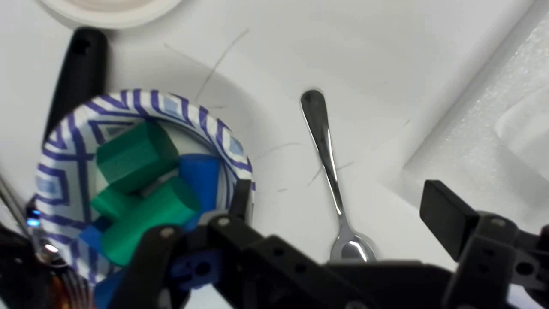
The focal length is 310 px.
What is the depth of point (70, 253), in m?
0.23
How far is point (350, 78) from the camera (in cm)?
24.5
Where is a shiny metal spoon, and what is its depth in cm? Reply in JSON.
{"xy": [351, 248], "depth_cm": 26.1}
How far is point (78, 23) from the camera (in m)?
0.24
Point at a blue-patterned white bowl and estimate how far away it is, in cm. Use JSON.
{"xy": [69, 185], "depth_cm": 22.9}
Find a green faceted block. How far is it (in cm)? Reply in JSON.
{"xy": [138, 156], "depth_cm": 21.1}
